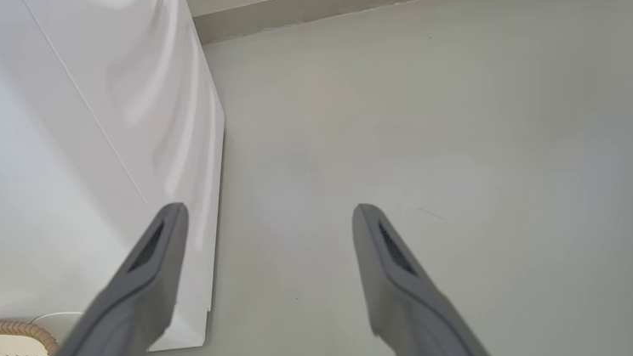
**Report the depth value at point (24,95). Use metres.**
It's 0.211 m away.

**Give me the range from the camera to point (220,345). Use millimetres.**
Depth: 474 mm.

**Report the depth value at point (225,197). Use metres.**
Looks like 0.637 m.

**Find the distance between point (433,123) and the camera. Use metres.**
The depth is 0.705 m.

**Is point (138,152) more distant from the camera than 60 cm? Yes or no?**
no

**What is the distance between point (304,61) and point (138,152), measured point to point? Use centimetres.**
About 60.0 cm.

